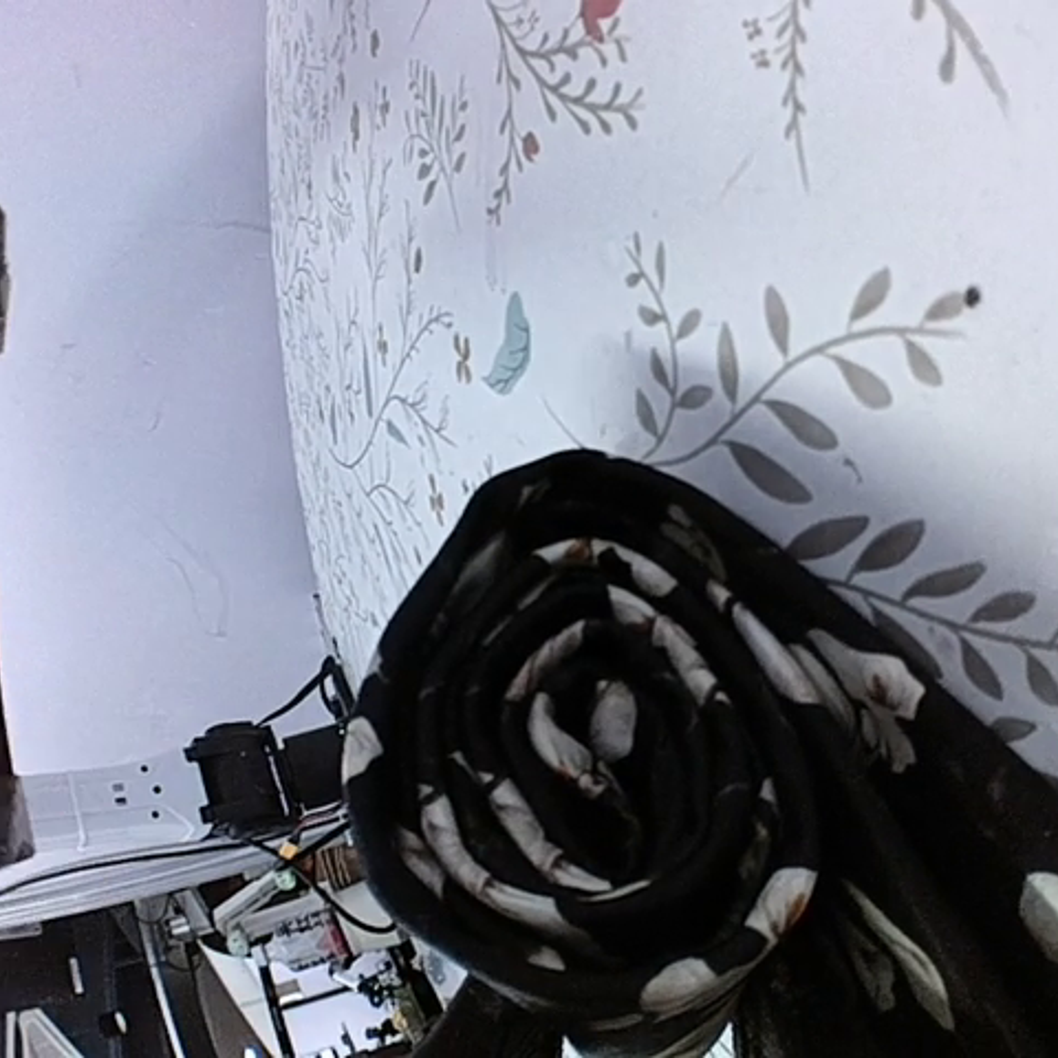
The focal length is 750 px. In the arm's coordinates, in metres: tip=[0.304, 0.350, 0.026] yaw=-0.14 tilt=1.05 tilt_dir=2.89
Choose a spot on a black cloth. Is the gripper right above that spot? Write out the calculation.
Black cloth: at (655, 787)
Where the gripper would land: (740, 864)
Error right in the picture ≈ 0.011 m, ignoring height (the point only appears left of the landing spot because of the viewpoint)
Error up in the picture ≈ 0.032 m
Picture right, in the arm's axes = (cos(yaw), sin(yaw)) = (cos(-0.14), sin(-0.14)) = (0.990, -0.140)
Picture up, in the arm's axes = (-sin(yaw), cos(yaw)) = (0.140, 0.990)
Move = error right × picture right + error up × picture up = 0.011 × (0.990, -0.140) + 0.032 × (0.140, 0.990) = (0.015, 0.030) m
Goal = tip + move = (0.304, 0.350) + (0.015, 0.030) = (0.319, 0.380) m
Distance to move = √(0.015² + 0.030²) = 0.034 m
Lined up (within 0.02 m)? 0.034 ≥ 0.02, so no
